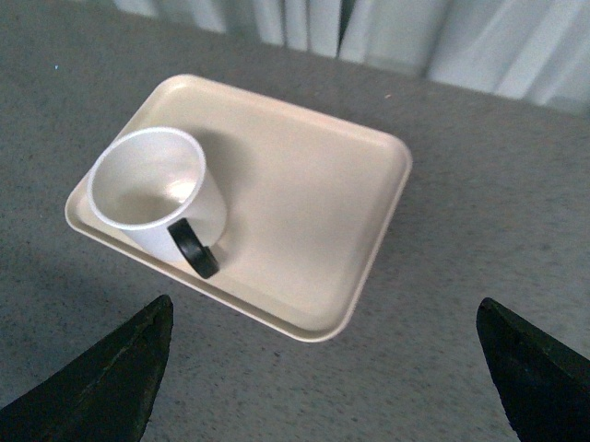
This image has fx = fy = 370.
Prompt: The mug at [152, 189] — how wide is it in reality?
Response: Approximately 116 mm

